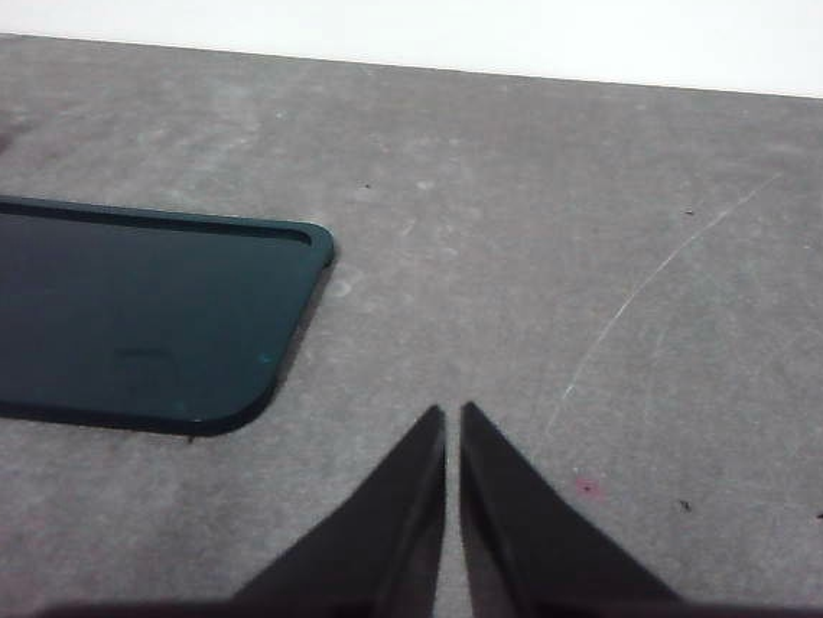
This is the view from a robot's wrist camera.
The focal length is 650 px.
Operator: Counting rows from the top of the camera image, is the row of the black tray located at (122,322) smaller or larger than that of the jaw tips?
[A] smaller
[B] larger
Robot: A
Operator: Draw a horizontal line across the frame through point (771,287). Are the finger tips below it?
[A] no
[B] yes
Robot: B
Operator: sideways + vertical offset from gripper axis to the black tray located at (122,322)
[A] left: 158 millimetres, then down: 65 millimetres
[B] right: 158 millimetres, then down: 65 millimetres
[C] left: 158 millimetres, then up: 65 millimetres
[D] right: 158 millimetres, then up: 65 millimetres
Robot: A
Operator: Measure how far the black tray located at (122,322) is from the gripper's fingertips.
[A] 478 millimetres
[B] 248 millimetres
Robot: B
